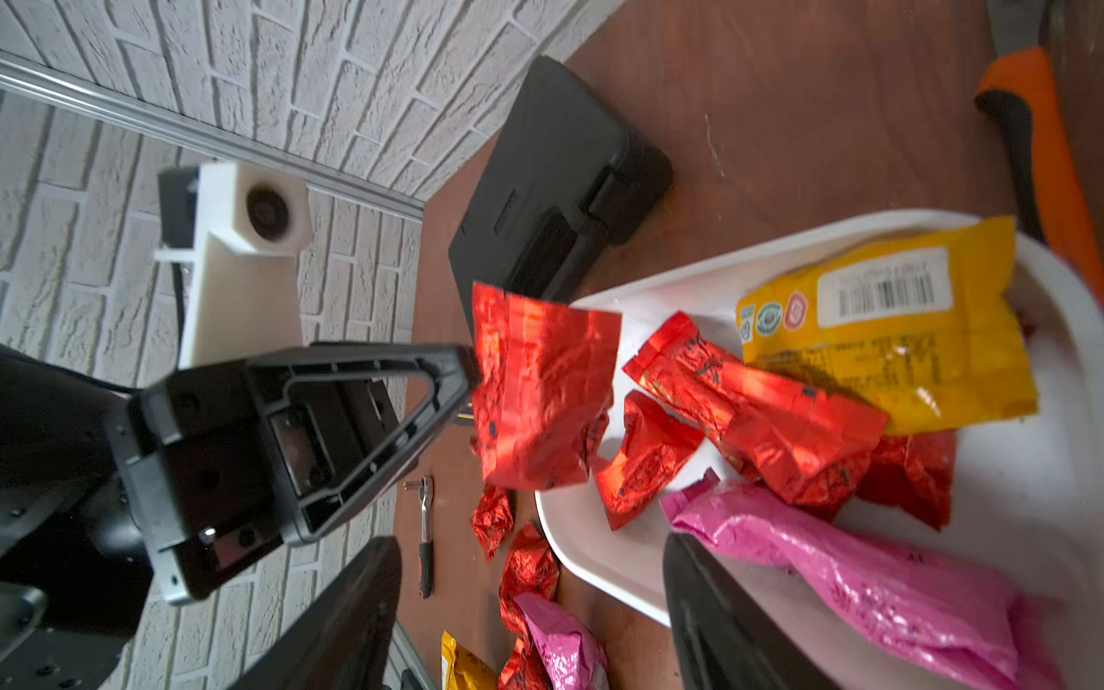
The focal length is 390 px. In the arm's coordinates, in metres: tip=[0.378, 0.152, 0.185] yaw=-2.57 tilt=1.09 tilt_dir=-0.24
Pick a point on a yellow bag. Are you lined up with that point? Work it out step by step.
Yellow bag: at (891, 324)
Going straight down, the gripper lands at: (755, 511)
Offset right in the picture: about 0.056 m
Offset up in the picture: about 0.061 m
Picture right, in the arm's axes = (cos(yaw), sin(yaw)) = (cos(-2.57), sin(-2.57)) = (-0.841, -0.541)
Picture up, in the arm's axes = (-sin(yaw), cos(yaw)) = (0.541, -0.841)
Move = offset right * picture right + offset up * picture up = 0.056 * (-0.841, -0.541) + 0.061 * (0.541, -0.841) = (-0.014, -0.082) m
Goal = tip + move = (0.378, 0.152) + (-0.014, -0.082) = (0.364, 0.070) m
Length of the move = sqrt((-0.014)^2 + (-0.082)^2) = 0.083 m
Lined up (within 0.02 m)? 0.083 >= 0.02, so no
